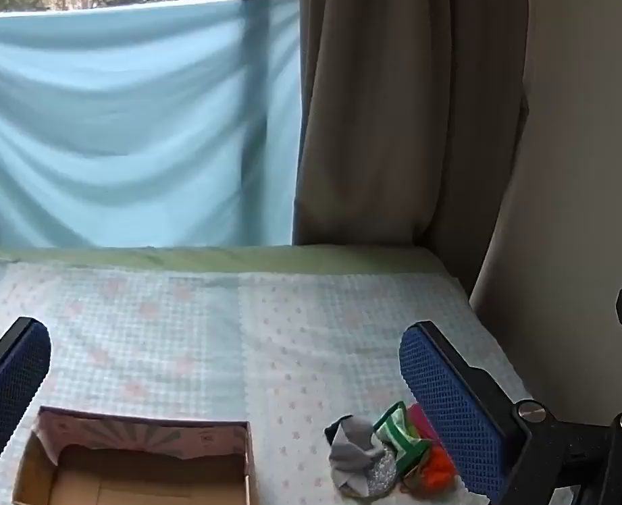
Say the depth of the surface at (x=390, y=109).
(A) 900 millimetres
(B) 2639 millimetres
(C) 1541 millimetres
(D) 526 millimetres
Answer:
A
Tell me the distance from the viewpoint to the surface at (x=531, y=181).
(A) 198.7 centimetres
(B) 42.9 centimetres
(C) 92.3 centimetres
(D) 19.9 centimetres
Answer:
C
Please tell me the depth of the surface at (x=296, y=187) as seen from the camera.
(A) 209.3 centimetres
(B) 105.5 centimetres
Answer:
B
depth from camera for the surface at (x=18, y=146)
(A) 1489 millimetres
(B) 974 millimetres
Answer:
B
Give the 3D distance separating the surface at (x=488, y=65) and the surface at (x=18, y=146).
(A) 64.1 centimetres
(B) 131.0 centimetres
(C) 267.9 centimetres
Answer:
B
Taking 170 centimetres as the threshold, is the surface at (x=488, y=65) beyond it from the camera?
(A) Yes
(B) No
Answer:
B
